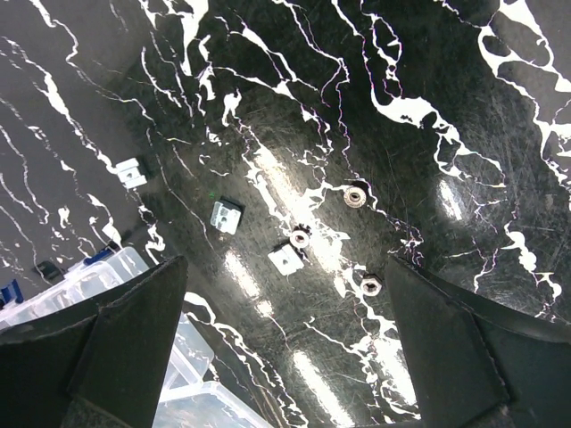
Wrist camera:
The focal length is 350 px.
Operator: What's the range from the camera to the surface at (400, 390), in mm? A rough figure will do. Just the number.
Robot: 277
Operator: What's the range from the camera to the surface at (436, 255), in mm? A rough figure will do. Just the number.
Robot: 219
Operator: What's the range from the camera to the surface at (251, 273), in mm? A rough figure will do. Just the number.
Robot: 267
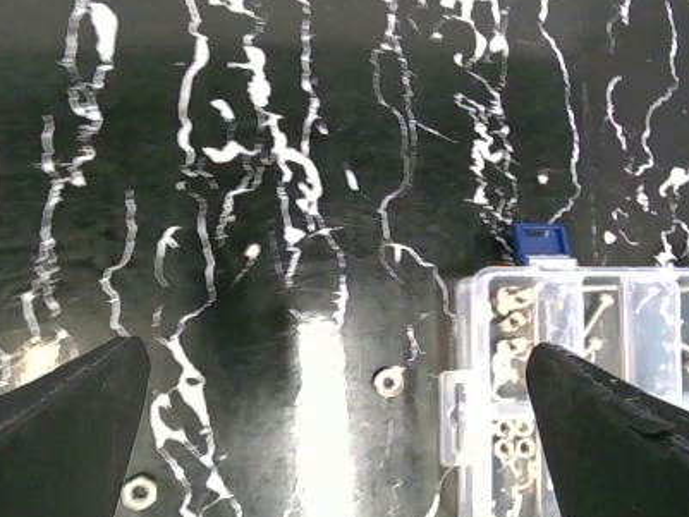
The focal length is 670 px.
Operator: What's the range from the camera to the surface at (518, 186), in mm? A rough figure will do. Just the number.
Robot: 346
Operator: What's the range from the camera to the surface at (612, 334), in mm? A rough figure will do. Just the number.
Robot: 351
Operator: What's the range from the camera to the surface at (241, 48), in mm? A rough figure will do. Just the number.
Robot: 320
